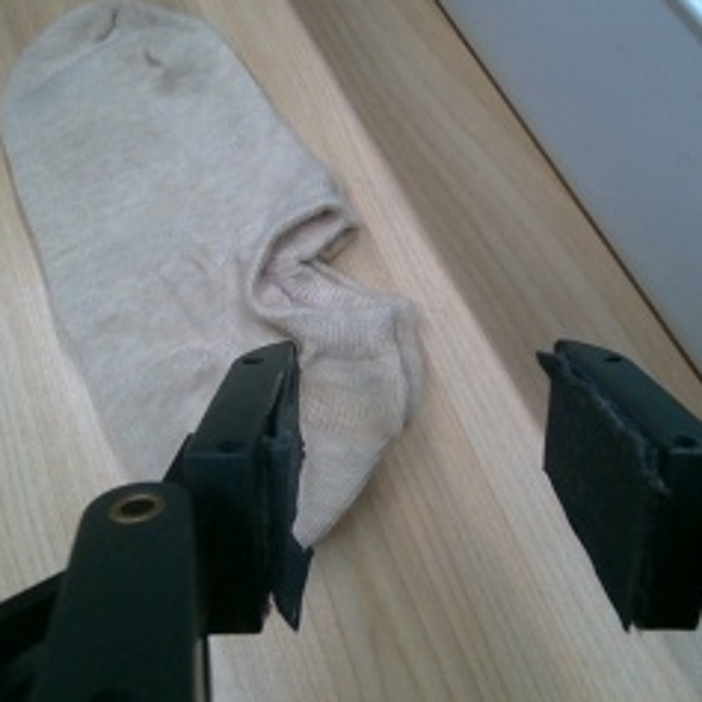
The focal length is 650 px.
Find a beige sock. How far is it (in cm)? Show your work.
Pixel: (188, 214)
Opposite edges: (71, 351), (336, 189)
Apparent size = √((336 - 71)² + (351 - 189)²) = 311 px
Real size ≈ 8.9 cm
Distance from the camera = focal length × real size / apparent size = 650 × 8.9 / 311 = 18.6 cm
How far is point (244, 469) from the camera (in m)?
0.07
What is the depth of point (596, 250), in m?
0.18
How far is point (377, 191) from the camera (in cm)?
19.4
